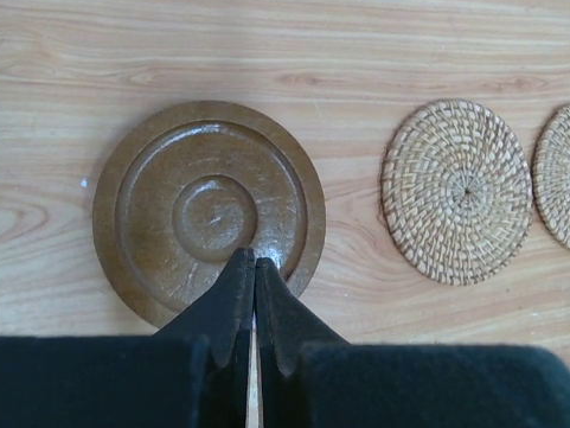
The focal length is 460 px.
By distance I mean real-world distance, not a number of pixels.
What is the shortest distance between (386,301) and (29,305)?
176mm

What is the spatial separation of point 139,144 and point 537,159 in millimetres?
238

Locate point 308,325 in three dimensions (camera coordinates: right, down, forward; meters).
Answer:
(0.004, 0.021, 0.088)

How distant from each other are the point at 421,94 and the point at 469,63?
0.043m

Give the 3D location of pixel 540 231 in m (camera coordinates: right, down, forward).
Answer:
(0.159, 0.011, 0.297)

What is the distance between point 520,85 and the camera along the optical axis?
298 millimetres

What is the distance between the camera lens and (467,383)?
0.033m

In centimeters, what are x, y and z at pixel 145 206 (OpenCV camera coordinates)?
(-6.2, -0.3, 20.2)

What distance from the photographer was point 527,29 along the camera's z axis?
11.89 inches

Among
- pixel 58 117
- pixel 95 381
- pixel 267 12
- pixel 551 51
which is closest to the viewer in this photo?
pixel 95 381

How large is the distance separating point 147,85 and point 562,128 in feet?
0.853

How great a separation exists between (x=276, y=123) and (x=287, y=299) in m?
0.137

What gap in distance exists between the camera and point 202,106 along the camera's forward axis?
0.686 ft

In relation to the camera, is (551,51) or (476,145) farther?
(551,51)

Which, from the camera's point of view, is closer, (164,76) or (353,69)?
(164,76)

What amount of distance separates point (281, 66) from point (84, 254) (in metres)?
0.132

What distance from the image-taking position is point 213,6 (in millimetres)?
223

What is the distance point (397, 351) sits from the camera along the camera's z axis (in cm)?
3.4

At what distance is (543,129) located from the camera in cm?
30.3

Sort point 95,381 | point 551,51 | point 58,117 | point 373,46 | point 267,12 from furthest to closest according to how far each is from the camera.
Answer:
point 551,51 → point 373,46 → point 267,12 → point 58,117 → point 95,381

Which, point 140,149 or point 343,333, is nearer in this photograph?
point 140,149

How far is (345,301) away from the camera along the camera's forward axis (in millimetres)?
246

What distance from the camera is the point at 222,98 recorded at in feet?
0.734
